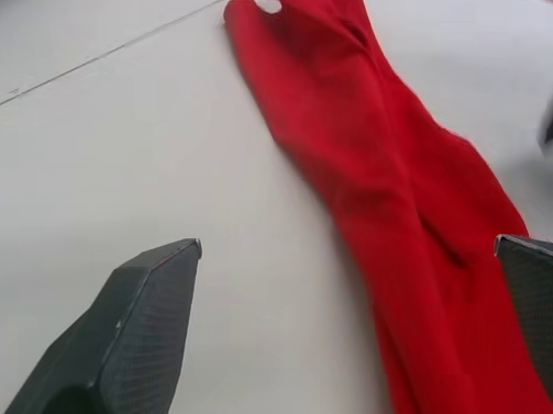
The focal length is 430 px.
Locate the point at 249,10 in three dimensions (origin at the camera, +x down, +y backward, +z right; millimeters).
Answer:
(-164, -365, -23)

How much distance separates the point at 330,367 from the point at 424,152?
158 millimetres

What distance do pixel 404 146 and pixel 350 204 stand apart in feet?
0.240

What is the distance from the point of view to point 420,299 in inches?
6.94

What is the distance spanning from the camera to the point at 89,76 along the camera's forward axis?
286 mm

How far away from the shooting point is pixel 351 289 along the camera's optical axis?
19.3 cm

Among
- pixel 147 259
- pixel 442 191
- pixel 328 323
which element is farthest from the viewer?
pixel 442 191

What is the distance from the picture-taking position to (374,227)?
0.209 meters

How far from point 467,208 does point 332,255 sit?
9.0 centimetres

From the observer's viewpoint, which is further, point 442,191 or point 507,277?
point 442,191

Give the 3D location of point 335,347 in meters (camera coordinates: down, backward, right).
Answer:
(0.056, -0.170, 0.024)

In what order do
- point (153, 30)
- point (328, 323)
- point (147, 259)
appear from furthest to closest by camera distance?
point (153, 30), point (328, 323), point (147, 259)

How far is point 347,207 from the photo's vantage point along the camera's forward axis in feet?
0.731

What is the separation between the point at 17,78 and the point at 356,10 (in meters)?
0.262

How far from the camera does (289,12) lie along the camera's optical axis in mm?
352

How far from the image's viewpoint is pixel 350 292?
0.626ft

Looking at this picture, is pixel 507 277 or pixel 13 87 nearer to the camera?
pixel 507 277

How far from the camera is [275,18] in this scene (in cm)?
36.4

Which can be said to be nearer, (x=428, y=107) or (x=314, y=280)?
(x=314, y=280)

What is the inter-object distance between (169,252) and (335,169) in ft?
0.532

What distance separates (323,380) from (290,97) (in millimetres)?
193

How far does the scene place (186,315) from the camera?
0.089 m

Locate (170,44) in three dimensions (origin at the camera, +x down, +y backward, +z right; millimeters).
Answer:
(-121, -329, -79)
